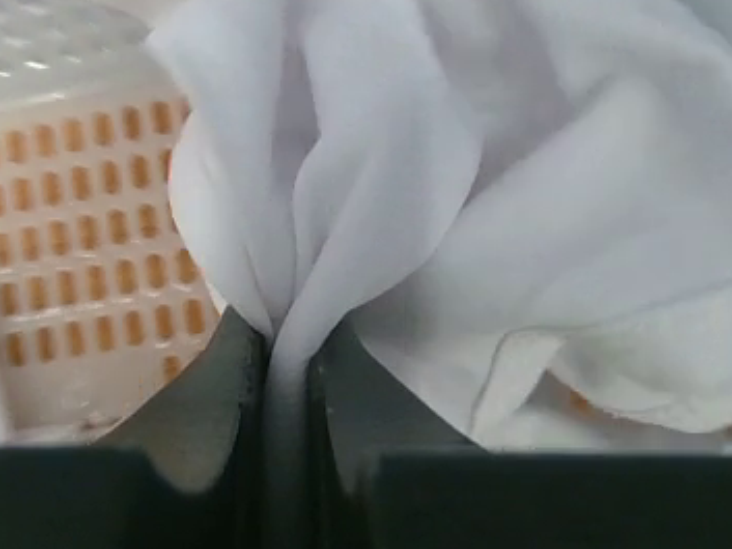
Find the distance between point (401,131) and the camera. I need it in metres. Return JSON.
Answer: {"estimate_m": 0.126}
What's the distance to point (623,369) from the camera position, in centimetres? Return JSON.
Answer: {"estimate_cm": 14.9}
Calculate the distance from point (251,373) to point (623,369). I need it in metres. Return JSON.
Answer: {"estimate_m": 0.077}
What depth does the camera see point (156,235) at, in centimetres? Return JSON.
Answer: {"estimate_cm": 24.2}
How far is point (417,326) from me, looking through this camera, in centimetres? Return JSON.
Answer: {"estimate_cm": 13.9}
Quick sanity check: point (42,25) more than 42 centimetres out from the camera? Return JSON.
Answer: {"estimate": false}
